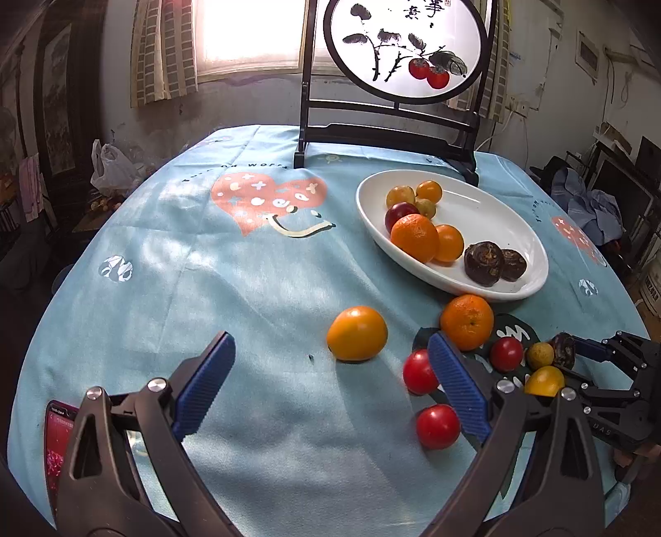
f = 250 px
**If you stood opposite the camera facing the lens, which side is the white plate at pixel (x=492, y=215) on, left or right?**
Left

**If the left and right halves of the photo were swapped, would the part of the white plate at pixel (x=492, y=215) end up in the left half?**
Yes

